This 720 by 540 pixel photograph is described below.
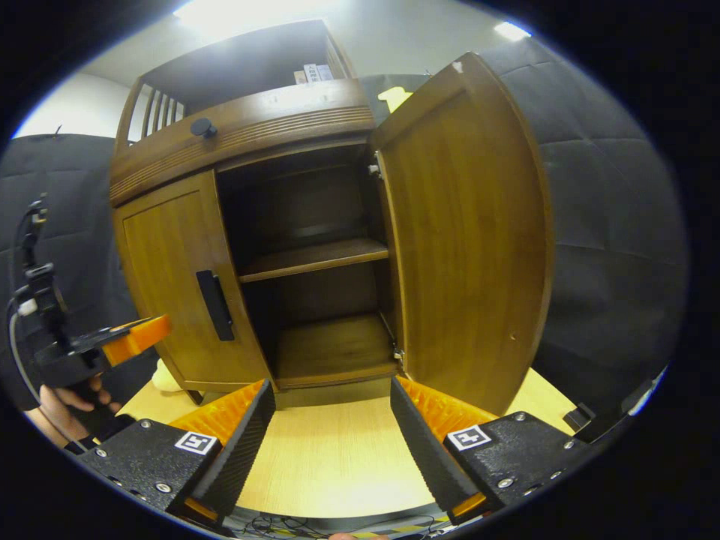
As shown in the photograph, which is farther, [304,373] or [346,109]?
[304,373]

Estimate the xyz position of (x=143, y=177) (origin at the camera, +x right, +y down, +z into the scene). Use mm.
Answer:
(-415, -217, 291)

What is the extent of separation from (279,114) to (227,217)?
22.7 centimetres

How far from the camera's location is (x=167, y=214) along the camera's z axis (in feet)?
1.05

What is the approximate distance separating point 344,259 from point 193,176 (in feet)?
1.05

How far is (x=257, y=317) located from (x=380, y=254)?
0.29 meters

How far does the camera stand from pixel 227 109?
292mm

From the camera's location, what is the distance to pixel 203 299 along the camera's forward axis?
14.47 inches

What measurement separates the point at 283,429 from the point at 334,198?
701 mm

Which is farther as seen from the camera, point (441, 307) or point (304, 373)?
point (304, 373)

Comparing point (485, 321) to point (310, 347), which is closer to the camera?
point (485, 321)

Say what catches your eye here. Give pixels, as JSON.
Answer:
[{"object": "desk", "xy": [335, 465]}]

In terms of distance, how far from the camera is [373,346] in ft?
1.85

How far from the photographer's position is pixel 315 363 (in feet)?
1.71

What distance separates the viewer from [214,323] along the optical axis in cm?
35.5

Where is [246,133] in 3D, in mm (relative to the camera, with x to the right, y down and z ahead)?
(-180, -262, 307)

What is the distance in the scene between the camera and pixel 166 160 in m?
0.29

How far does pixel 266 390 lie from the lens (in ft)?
0.40
